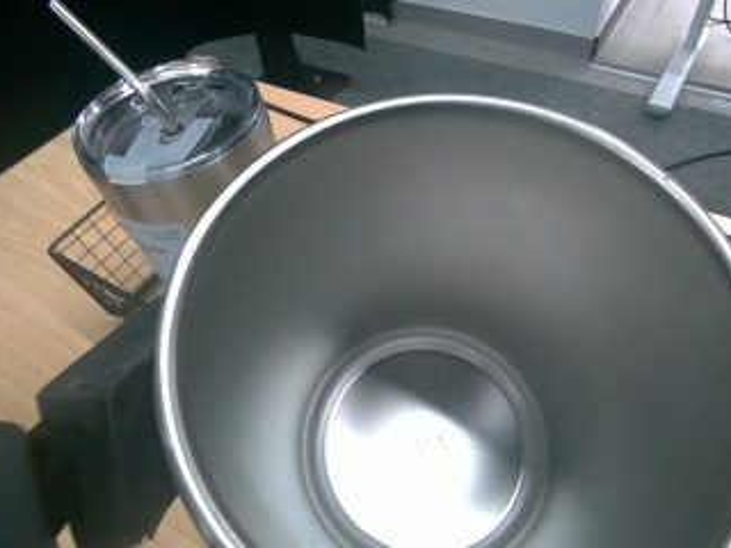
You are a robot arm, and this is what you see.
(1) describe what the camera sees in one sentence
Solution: A large empty metal cup is seen from above close to the camera, with a lidded steel tumbler with a straw and a black wire basket on a wooden table behind it.
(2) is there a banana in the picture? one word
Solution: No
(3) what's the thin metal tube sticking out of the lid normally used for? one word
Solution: Drinking
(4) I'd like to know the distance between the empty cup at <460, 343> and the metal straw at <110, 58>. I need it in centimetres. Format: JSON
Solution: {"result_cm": 21.1}
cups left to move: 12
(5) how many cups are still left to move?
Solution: There are 12 cups left to move.
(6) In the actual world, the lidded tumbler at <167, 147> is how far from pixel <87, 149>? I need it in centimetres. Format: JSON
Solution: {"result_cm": 3.3}
